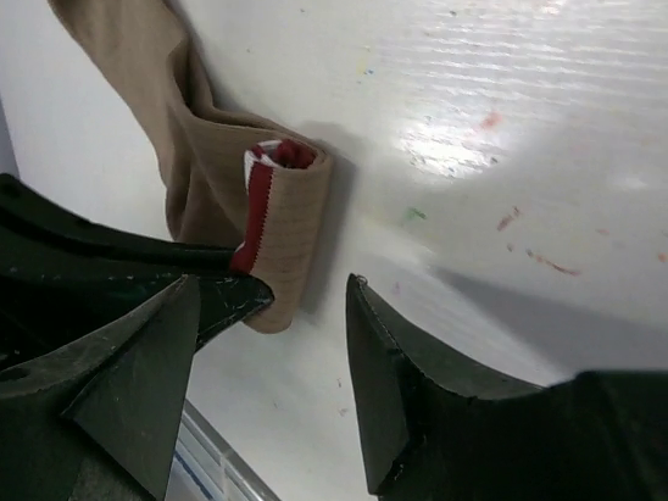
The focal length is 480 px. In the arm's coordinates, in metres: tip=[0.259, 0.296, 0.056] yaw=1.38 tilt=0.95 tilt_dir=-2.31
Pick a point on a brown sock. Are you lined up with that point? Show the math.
Brown sock: at (109, 4)
Spot straight below the gripper: (369, 247)
Offset right in the image ≈ -0.178 m
Offset up in the image ≈ 0.083 m
Image right, in the arm's axes = (cos(yaw), sin(yaw)) = (cos(1.38), sin(1.38)) = (0.190, 0.982)
Image up, in the arm's axes = (-sin(yaw), cos(yaw)) = (-0.982, 0.190)
Move = offset right × image right + offset up × image up = -0.178 × (0.190, 0.982) + 0.083 × (-0.982, 0.190) = (-0.115, -0.159) m
New position = tip + move = (0.259, 0.296) + (-0.115, -0.159) = (0.144, 0.137) m
Distance to move = √((-0.115)² + (-0.159)²) = 0.196 m
Lined up (within 0.02 m)? 0.196 ≥ 0.02, so no
